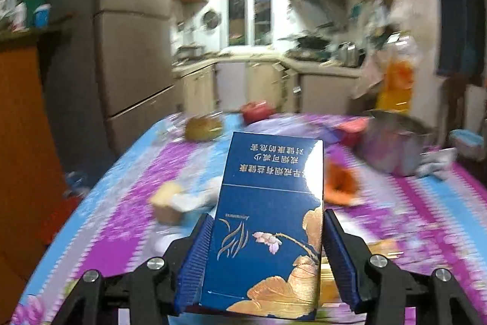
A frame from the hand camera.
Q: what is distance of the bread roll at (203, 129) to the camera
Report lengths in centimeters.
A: 49.6
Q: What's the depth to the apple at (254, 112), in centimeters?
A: 51.6
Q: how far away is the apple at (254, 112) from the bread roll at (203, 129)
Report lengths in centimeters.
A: 12.1
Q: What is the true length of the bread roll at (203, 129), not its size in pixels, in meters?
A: 0.089
